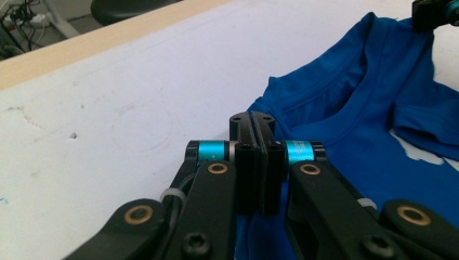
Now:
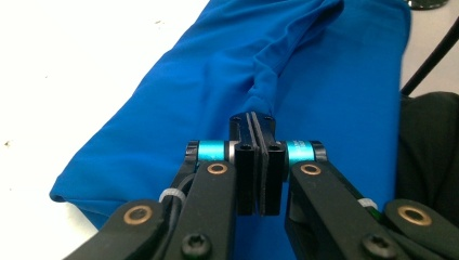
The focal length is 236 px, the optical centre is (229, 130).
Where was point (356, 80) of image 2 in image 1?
out of view
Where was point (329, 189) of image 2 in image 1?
on the gripper
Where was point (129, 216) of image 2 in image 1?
on the gripper
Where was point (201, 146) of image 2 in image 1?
moved
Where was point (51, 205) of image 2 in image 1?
out of view
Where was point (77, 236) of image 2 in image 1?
out of view
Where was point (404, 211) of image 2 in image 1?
on the gripper
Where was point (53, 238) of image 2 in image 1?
out of view
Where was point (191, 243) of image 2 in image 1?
on the gripper
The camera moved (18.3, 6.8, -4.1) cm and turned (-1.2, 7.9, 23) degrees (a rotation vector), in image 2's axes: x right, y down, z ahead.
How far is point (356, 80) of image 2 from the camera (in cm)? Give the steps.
In image 1: out of view, so can't triangulate
Depth ≈ 19.5 cm
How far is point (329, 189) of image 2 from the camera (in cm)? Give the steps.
In image 1: it moves with the camera, so can't triangulate
Depth ≈ 6.7 cm
